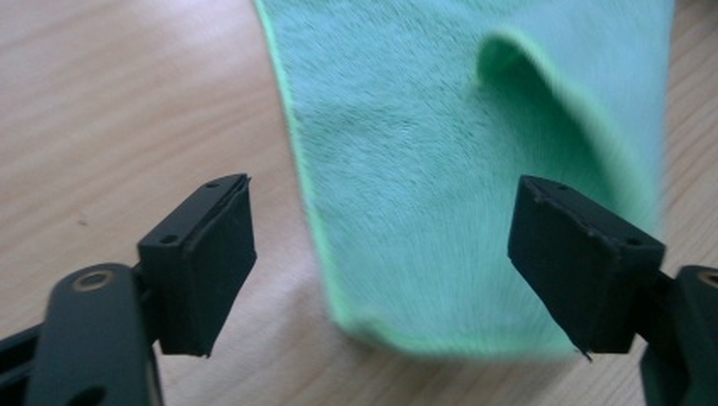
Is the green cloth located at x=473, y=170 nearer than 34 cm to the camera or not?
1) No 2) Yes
2
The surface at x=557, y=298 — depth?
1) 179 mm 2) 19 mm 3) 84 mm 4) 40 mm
3
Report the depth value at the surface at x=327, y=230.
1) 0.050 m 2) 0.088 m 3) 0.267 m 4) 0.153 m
4
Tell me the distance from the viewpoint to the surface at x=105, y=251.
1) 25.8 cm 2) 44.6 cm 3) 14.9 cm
3
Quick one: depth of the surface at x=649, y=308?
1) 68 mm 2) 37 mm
1
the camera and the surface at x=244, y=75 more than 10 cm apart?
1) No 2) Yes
2
